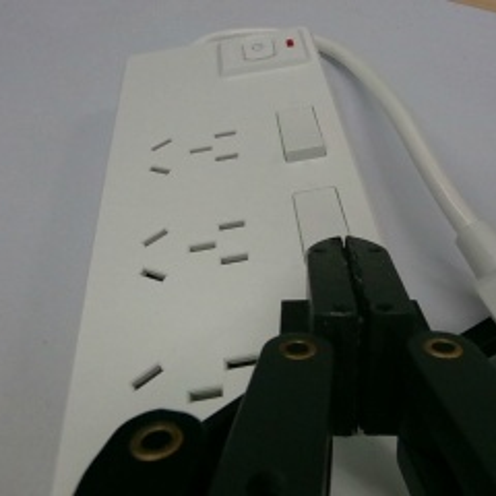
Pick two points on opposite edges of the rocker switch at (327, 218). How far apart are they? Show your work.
Actual span ≈ 1.3 cm
Endpoints: (299, 224), (343, 215)
Span in pixels = √((343 - 299)² + (224 - 215)²) = 45 px
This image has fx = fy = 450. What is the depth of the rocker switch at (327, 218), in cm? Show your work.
Distance from the camera = focal length × actual span / span in pixels = 450 × 1.3 / 45 = 13.0 cm
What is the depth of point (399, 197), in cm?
16.7
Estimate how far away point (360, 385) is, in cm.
7.9
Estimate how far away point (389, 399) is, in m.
0.08
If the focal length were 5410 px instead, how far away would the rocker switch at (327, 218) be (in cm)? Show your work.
Distance from the camera = focal length × actual span / span in pixels = 5410 × 1.3 / 45 = 156.3 cm
